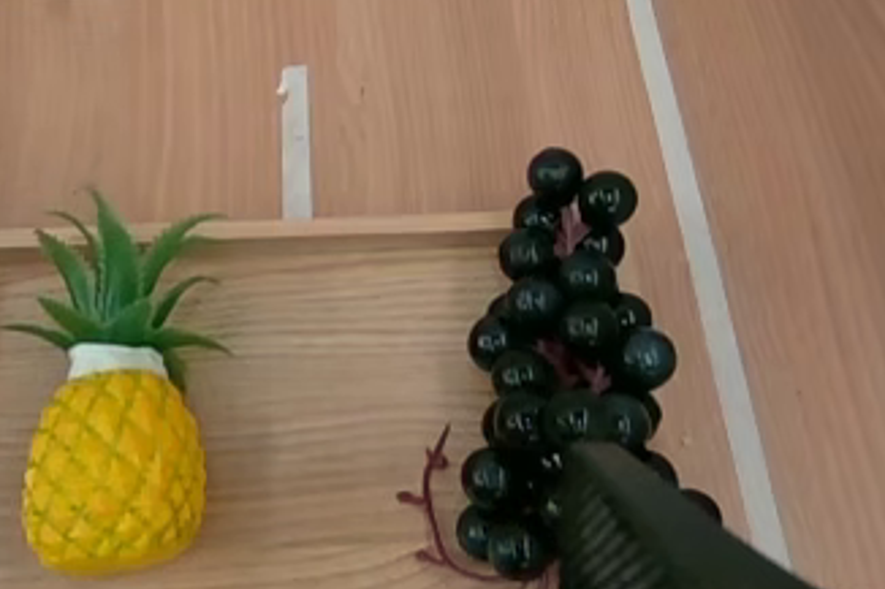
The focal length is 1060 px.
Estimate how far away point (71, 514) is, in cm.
31.7
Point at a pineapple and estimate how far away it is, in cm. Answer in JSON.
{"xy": [118, 460], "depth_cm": 32.1}
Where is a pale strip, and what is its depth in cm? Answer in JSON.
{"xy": [647, 42], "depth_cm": 48.3}
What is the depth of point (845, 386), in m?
0.400
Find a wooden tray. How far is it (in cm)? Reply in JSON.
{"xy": [346, 318], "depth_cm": 40.6}
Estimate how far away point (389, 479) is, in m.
0.376
